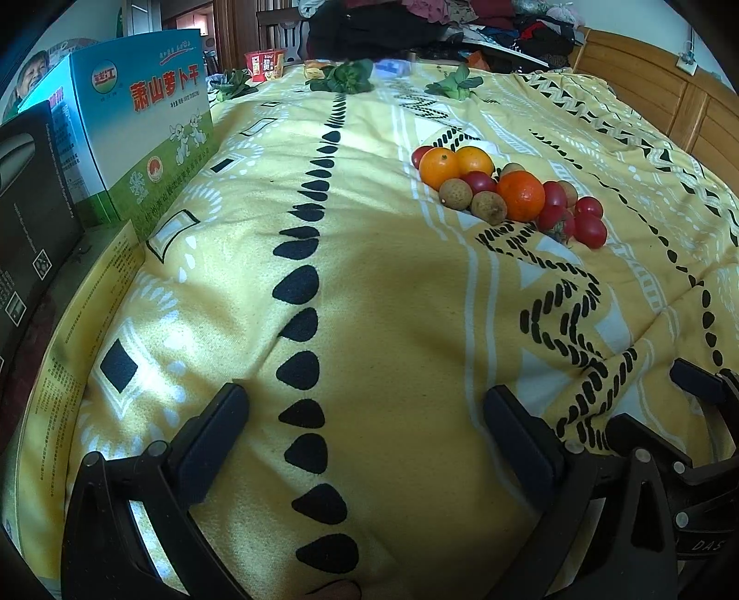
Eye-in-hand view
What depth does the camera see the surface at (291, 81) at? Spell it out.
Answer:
Five hundred forty-nine millimetres.
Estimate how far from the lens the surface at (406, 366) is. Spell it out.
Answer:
Ninety-seven millimetres.
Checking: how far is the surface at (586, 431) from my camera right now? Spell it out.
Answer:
Seventy-nine millimetres.
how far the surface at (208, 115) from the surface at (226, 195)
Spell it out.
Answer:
One hundred fifty-eight millimetres.
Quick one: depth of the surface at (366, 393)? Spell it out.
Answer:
Ninety-one millimetres.
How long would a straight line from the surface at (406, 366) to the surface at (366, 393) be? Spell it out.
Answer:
Seventeen millimetres.
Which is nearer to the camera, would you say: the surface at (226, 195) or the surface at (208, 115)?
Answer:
The surface at (226, 195).
